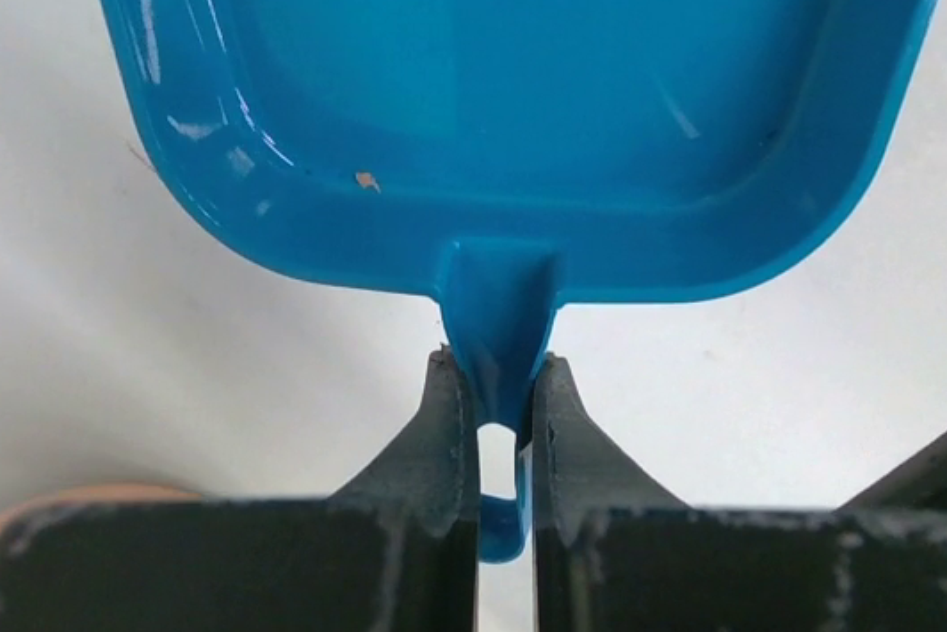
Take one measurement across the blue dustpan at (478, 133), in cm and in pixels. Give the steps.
Real size ~ 12.0 cm
Endpoints: (139, 133), (890, 133)
Size in the image = 890 - 139 = 751 px
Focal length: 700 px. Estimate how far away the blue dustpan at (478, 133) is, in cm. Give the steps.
Distance = focal length * real size / size in the image = 700 * 12.0 / 751 = 11.2 cm
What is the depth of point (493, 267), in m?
0.125
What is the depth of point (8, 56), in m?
0.274
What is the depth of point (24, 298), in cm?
30.2
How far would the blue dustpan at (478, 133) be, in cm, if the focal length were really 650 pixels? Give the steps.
Distance = focal length * real size / size in the image = 650 * 12.0 / 751 = 10.4 cm
